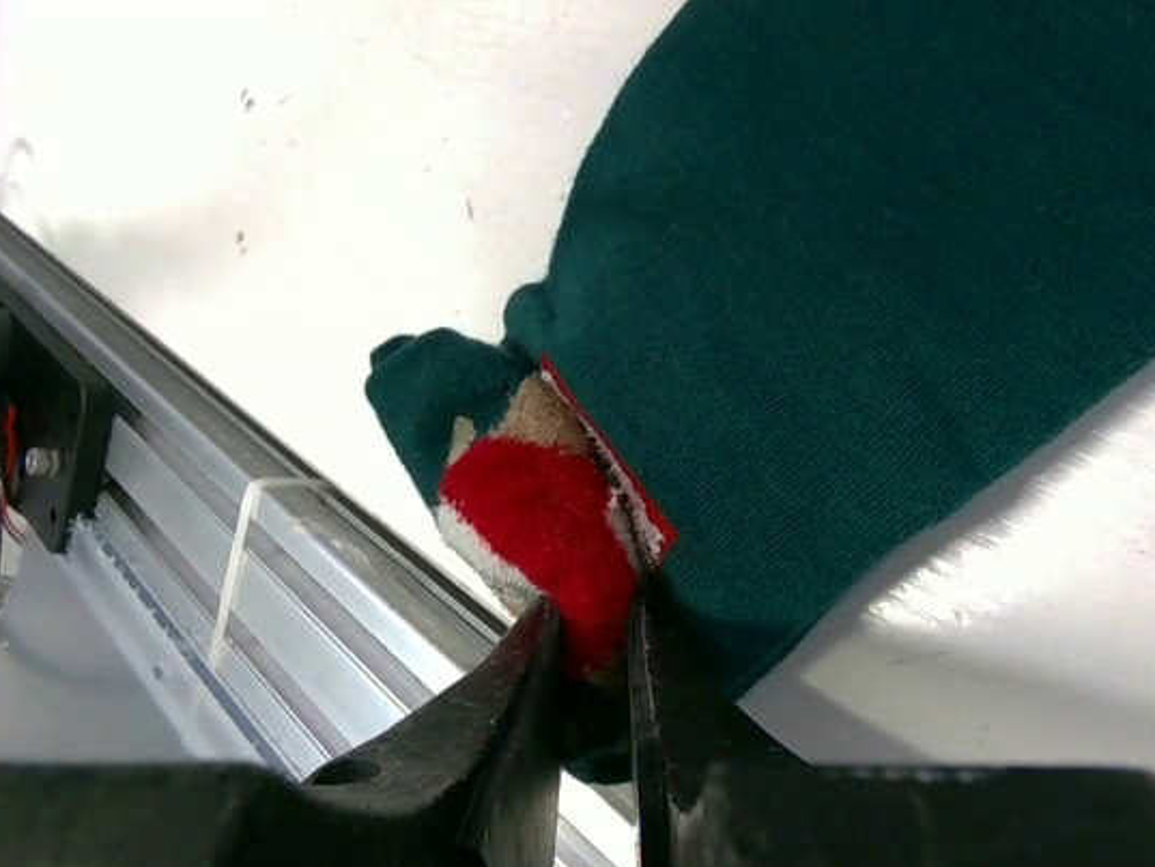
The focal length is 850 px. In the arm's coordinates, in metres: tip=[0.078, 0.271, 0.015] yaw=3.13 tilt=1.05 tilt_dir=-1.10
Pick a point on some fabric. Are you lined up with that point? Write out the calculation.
Fabric: pixel (872, 237)
Going straight down, the gripper lands at: (636, 611)
Gap right in the picture ≈ 0.048 m
Gap up in the picture ≈ 0.059 m
Picture right, in the arm's axes = (cos(yaw), sin(yaw)) = (cos(3.13), sin(3.13)) = (-1.000, 0.012)
Picture up, in the arm's axes = (-sin(yaw), cos(yaw)) = (-0.012, -1.000)
Move = gap right · picture right + gap up · picture up = 0.048 · (-1.000, 0.012) + 0.059 · (-0.012, -1.000) = (-0.049, -0.058) m
Goal = tip + move = (0.078, 0.271) + (-0.049, -0.058) = (0.029, 0.213) m
Length of the move = √((-0.049)² + (-0.058)²) = 0.076 m
Lined up (within 0.02 m)? 0.076 ≥ 0.02, so no
